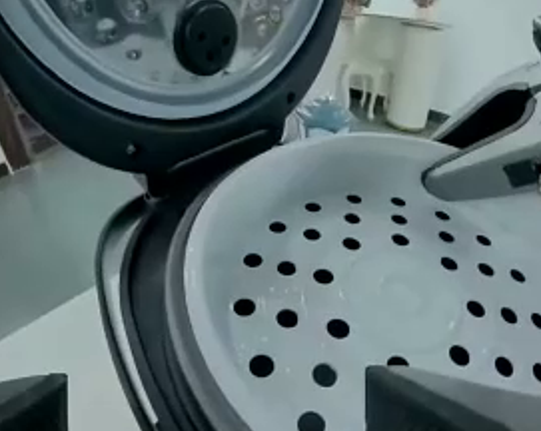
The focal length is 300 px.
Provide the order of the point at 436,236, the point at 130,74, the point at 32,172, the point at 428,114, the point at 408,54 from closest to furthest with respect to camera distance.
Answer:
1. the point at 130,74
2. the point at 436,236
3. the point at 32,172
4. the point at 408,54
5. the point at 428,114

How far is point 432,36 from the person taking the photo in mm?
1760

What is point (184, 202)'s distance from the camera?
0.179 metres

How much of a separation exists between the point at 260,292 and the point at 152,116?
11.2 cm

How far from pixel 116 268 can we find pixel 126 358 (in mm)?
56

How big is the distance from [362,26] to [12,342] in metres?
2.661

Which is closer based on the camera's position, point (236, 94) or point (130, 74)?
point (130, 74)

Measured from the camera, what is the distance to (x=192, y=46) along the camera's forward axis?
0.523 feet

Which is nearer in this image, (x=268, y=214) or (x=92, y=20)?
(x=92, y=20)

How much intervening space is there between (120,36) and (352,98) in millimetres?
2659

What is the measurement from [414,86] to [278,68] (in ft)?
7.135

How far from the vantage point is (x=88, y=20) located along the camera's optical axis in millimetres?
109

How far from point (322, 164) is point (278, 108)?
0.188ft

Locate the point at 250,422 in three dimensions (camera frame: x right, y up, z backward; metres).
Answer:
(-0.005, -0.070, -0.089)

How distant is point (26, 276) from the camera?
3.182ft

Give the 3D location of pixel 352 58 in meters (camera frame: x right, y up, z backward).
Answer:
(0.670, 1.232, -2.256)

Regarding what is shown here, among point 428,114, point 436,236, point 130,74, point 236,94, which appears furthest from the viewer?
point 428,114

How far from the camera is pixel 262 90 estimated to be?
0.708 ft

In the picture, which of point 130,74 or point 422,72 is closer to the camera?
point 130,74

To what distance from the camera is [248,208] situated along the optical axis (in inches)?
7.36

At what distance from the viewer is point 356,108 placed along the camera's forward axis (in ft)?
7.876

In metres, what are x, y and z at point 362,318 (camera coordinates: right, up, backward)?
(0.043, -0.047, -0.134)

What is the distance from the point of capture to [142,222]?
166 mm
